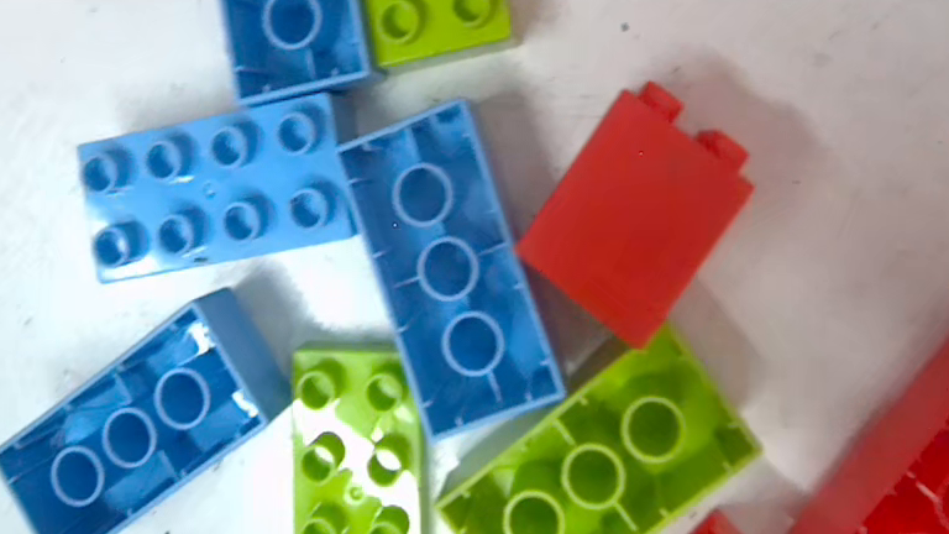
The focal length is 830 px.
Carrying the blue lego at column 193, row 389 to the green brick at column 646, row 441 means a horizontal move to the right in the frame.
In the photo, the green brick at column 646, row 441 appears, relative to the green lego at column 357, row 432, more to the right.
